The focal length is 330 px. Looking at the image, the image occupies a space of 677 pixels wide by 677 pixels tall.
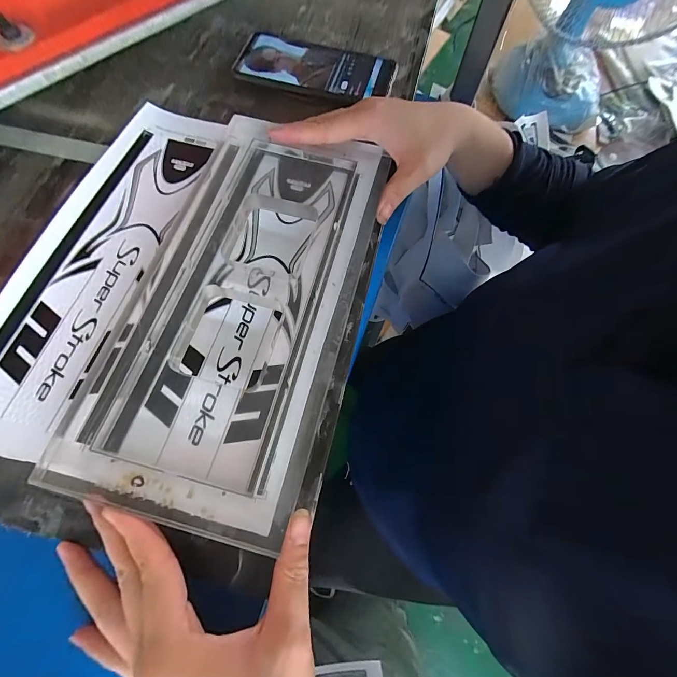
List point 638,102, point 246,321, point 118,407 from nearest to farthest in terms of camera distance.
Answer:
point 118,407 → point 246,321 → point 638,102

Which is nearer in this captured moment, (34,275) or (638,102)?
(34,275)

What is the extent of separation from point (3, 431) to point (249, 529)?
0.583 feet

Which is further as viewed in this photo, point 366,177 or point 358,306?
point 366,177

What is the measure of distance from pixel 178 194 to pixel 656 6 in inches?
85.22

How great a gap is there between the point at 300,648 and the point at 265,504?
6.9 cm

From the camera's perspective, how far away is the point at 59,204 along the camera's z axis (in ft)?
0.933

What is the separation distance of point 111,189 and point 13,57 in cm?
11.6

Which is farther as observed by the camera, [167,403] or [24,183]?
[24,183]

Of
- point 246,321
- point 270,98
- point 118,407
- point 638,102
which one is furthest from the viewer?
point 638,102

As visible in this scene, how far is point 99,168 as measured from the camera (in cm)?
30.1

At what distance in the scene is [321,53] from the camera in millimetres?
350

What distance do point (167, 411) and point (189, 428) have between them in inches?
0.76

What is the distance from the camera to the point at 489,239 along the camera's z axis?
19.17 inches

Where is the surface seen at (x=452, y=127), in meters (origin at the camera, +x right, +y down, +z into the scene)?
(0.101, -0.188, 0.290)

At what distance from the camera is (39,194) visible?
0.940 feet

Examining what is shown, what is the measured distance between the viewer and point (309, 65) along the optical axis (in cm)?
34.5

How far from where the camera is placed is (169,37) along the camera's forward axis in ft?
1.199

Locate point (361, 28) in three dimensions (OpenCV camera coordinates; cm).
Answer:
(2.9, -38.4, 40.4)

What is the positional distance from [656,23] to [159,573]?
2.338m

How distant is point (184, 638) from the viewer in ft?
0.503

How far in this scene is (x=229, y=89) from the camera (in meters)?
0.340

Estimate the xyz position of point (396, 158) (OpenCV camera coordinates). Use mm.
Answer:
(50, -156, 283)
